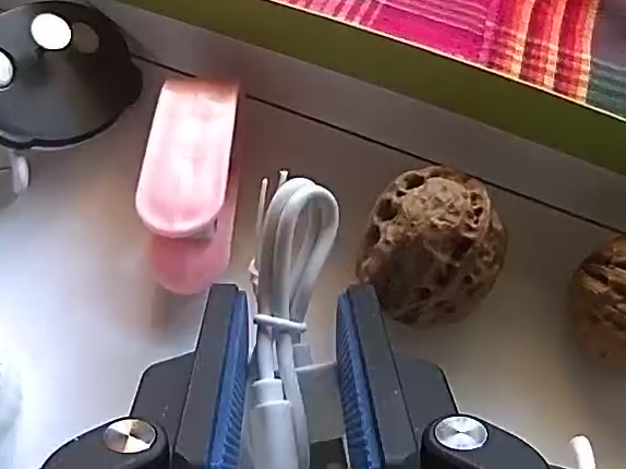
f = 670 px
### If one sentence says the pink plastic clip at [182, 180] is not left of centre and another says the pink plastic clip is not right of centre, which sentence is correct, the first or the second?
the second

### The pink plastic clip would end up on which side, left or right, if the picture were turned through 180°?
right

